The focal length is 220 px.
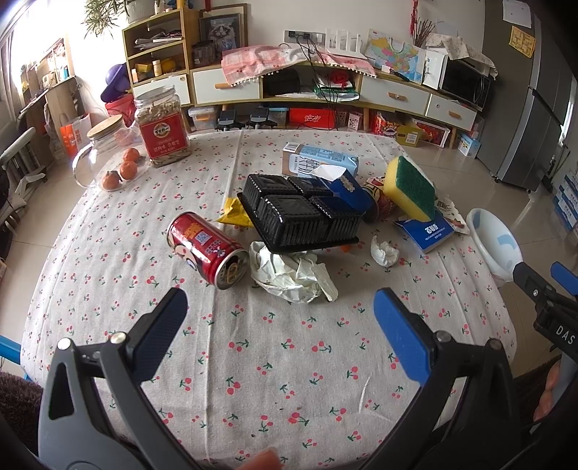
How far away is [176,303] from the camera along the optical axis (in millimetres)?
93

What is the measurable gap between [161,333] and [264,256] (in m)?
0.138

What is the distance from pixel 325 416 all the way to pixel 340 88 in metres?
1.331

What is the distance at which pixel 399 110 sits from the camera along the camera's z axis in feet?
3.523

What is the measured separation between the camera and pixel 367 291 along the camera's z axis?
23.0cm

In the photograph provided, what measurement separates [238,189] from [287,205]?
0.150 metres

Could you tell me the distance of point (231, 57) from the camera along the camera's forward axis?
91.9 cm

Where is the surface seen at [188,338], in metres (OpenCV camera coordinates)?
(-0.091, 0.111, 0.189)

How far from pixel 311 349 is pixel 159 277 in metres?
0.189

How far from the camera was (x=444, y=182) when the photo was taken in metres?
0.937

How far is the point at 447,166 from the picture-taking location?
3.476 feet

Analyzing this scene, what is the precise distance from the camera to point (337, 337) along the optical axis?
0.196 m

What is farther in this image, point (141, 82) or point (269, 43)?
point (269, 43)

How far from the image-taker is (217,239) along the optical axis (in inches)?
8.28

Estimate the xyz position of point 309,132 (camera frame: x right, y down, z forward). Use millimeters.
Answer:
(69, -222, 483)

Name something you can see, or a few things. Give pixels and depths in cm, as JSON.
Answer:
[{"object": "small tissue wad", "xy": [385, 251], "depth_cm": 24.8}, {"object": "cherry-print table", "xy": [289, 362], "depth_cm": 18.1}, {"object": "black plastic tray", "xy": [300, 213], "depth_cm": 20.3}, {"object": "red can", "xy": [206, 250], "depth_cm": 20.2}, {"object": "seed jar", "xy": [163, 127], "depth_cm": 34.3}]

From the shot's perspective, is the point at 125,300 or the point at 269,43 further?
the point at 269,43

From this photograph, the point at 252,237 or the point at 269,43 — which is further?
the point at 269,43
